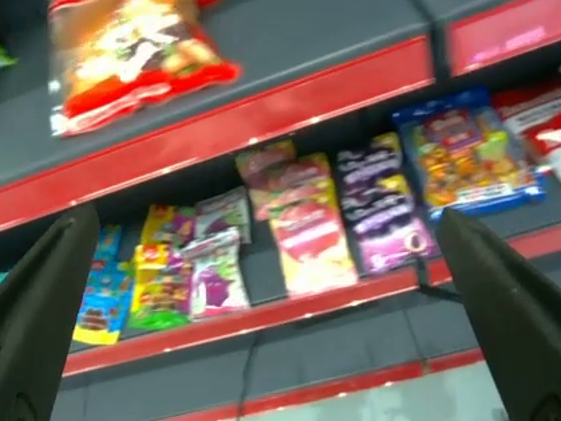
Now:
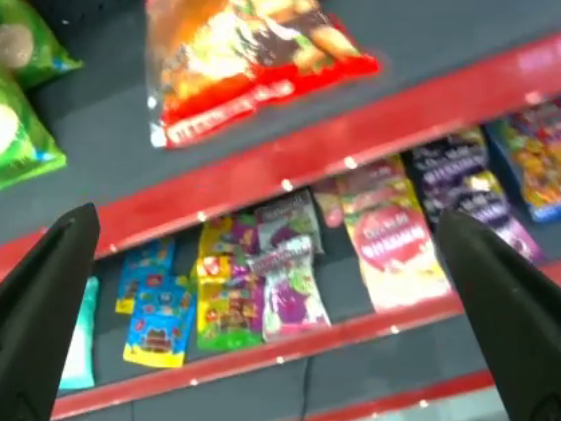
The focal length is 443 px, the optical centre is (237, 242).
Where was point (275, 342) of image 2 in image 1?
[201, 323]
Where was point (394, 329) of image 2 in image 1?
[307, 314]
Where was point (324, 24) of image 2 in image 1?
[188, 37]
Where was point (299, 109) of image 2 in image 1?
[172, 107]
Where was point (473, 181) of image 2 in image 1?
[384, 182]
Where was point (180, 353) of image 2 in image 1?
[115, 331]
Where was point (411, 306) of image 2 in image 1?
[321, 293]
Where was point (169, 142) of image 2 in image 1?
[67, 131]
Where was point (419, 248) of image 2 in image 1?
[332, 241]
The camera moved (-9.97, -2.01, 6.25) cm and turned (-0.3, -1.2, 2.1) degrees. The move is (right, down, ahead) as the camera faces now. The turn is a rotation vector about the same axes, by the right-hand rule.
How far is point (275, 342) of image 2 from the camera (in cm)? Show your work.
In image 1: (201, 323)
Lens distortion: small
With the camera's turn undone = (201, 323) rotated by (0.3, 1.2, -2.1) degrees = (213, 322)
Parallax in x = 213 - 275 = -62 px
Pixels from centre = 213 - 237 = -24 px
Depth = (focal length · move right - pixels from centre · move ahead) / parallax = (443 · (-9.97) - (-24) · 6.25) / (-62) = (-4416.71 - (-150)) / (-62) = -4266.71 / (-62) = 68.8 cm
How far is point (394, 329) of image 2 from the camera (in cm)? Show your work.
In image 1: (307, 314)
Lens distortion: small
With the camera's turn undone = (307, 314) rotated by (0.3, 1.2, -2.1) degrees = (319, 309)
Parallax in x = 319 - 394 = -75 px
Pixels from centre = 319 - 237 = 82 px
Depth = (focal length · move right - pixels from centre · move ahead) / parallax = (443 · (-9.97) - 82 · 6.25) / (-75) = (-4416.71 - 512.5) / (-75) = -4929.21 / (-75) = 65.7 cm
